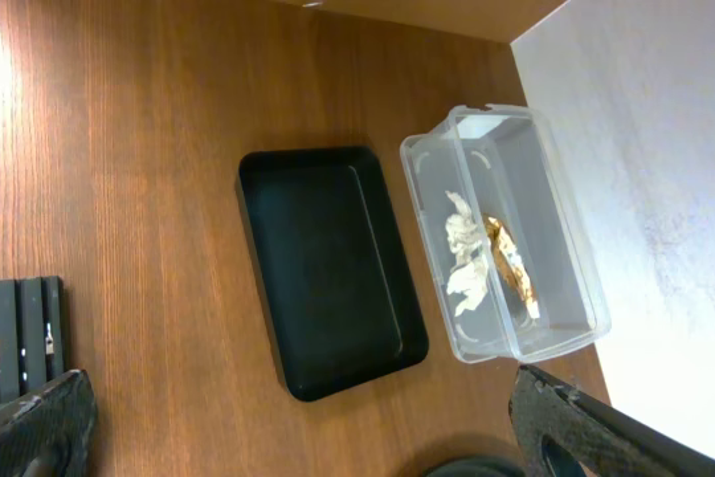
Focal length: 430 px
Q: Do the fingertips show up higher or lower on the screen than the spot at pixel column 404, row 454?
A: higher
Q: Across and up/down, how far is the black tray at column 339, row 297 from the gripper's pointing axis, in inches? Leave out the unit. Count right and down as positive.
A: [1.5, 8.4]
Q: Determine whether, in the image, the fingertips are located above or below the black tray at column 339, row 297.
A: below
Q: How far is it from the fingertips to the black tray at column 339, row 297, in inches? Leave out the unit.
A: 16.5
